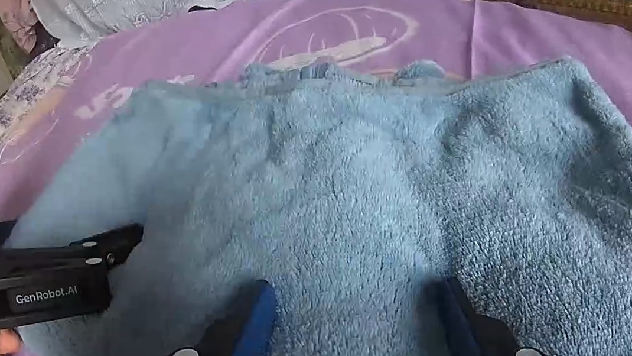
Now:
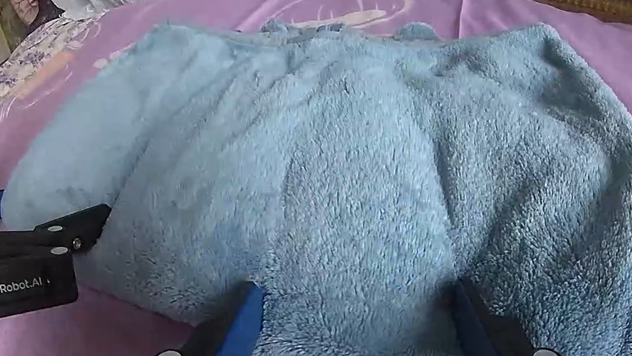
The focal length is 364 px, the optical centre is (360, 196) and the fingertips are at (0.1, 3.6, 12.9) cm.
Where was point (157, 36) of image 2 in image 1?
[136, 102]
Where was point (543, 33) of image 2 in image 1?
[572, 72]
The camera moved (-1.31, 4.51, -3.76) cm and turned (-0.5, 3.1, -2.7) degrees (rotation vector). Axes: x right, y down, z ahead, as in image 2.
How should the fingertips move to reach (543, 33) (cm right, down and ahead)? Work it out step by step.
Same point in image 1: (572, 72)
Lens distortion: too large to triangulate
Depth: about 19.4 cm
Right of the camera: about 11.7 cm
Down from the camera: about -10.4 cm
From the fingertips = (right, down, depth) - fingertips = (11.7, -10.4, 19.4) - (0.1, 3.6, 12.9) = (11.6, -14.0, 6.5) cm
Between the fingers? no
